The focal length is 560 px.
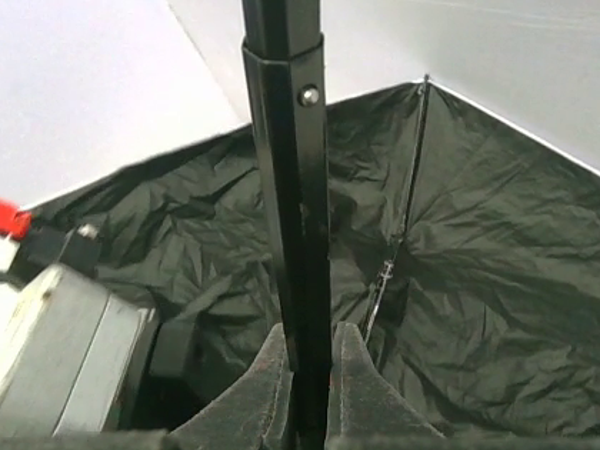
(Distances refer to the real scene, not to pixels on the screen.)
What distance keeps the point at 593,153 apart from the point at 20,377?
0.405m

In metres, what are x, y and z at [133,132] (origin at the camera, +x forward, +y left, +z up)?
(0.725, 0.206, 0.114)

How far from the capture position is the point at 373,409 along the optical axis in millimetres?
87

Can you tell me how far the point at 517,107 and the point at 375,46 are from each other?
137 millimetres

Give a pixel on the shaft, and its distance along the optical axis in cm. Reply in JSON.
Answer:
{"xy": [290, 132], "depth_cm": 7.5}

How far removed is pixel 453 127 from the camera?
47.9cm

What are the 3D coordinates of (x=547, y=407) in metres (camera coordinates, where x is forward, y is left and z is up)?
(0.397, -0.185, -0.137)

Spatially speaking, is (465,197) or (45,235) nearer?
(45,235)

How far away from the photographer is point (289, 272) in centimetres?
9.2

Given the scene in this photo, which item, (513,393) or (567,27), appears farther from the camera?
(513,393)

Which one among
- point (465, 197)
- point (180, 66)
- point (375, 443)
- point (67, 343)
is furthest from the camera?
point (180, 66)

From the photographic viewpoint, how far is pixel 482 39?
39.9cm

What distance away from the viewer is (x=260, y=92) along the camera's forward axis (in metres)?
0.071

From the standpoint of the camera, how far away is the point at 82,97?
2.197ft

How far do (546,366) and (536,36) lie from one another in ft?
0.783

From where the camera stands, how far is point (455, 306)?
1.447 ft

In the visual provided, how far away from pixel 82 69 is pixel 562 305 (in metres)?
0.560

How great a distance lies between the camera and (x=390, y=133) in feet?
1.675
